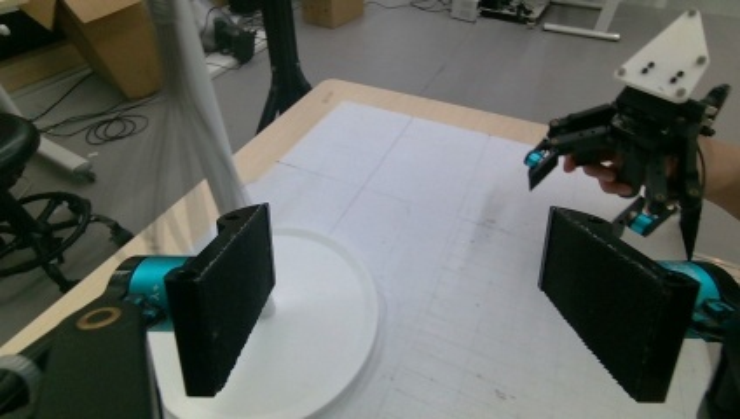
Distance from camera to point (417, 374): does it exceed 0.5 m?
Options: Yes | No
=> No
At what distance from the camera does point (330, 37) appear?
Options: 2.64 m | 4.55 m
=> 2.64 m
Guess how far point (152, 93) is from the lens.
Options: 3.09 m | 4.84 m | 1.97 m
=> 1.97 m
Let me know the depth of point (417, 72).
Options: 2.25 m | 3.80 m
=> 2.25 m
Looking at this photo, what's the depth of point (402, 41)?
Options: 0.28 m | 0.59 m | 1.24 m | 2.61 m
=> 2.61 m
